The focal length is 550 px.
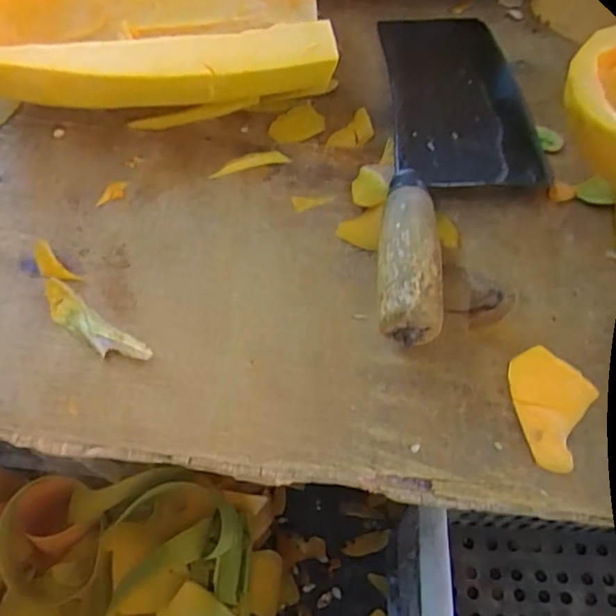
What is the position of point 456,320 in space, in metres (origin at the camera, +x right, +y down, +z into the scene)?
(0.073, 0.006, 0.271)

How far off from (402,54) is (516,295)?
0.182m

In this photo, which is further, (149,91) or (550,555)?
(550,555)

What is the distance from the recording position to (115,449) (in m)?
0.249

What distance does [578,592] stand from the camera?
500 millimetres

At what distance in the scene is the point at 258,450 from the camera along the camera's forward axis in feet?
0.797

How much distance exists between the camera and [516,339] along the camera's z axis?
0.870 ft

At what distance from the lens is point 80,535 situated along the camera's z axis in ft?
1.524

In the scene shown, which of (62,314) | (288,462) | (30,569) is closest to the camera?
(288,462)

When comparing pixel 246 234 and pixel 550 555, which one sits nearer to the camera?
pixel 246 234

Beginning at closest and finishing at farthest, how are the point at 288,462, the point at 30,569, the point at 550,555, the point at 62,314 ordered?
the point at 288,462, the point at 62,314, the point at 30,569, the point at 550,555

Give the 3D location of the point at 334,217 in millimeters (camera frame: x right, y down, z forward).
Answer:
(14, -50, 303)

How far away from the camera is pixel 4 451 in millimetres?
460

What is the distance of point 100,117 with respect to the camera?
337mm

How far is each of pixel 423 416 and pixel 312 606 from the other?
1.157 feet

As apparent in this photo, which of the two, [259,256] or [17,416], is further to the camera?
[259,256]

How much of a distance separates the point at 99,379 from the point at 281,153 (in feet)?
0.535

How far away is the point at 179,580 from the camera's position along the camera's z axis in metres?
0.429

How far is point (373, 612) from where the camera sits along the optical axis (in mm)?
507

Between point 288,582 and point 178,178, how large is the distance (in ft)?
1.297

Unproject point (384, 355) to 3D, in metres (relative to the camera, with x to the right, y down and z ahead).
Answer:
(0.036, 0.023, 0.263)

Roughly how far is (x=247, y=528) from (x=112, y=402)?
264mm

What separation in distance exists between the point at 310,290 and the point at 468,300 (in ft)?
0.262
